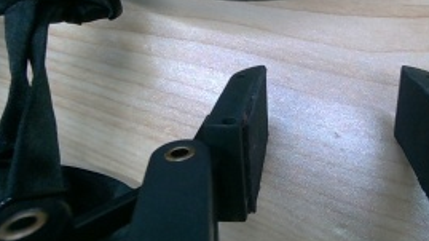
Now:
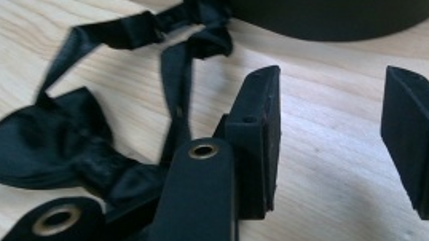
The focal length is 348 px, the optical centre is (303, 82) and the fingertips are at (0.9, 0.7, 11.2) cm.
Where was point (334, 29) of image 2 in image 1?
out of view
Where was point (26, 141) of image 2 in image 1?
out of view
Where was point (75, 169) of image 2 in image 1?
out of view
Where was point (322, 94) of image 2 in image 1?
[240, 63]
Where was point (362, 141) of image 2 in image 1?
[289, 117]
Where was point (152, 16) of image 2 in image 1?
out of view
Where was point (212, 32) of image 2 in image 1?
out of view
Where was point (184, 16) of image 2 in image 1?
out of view
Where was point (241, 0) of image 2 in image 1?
out of view
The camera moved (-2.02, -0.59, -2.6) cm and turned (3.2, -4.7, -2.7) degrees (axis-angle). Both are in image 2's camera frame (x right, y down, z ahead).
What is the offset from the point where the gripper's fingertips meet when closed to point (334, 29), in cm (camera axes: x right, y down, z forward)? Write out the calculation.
Match in image 1: out of view, so can't triangulate
Depth: about 15.8 cm
Right of the camera = (x - centre x) * depth / focal length = (334 - 303) * 15.8 / 348 = 1.4 cm
Down from the camera = (y - centre y) * depth / focal length = (29 - 82) * 15.8 / 348 = -2.4 cm
Offset = (right, down, depth) - fingertips = (1.4, -2.4, 15.8) - (0.9, 0.7, 11.2) = (0.5, -3.1, 4.6) cm
Would the fingertips close on that exact spot? no
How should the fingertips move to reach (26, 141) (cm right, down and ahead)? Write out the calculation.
Match in image 1: out of view, so can't triangulate
Depth: about 12.2 cm
Right of the camera: about -9.9 cm
Down from the camera: about 2.1 cm
Offset = (right, down, depth) - fingertips = (-9.9, 2.1, 12.2) - (0.9, 0.7, 11.2) = (-10.8, 1.4, 1.0) cm
Would the fingertips close on that exact spot? no
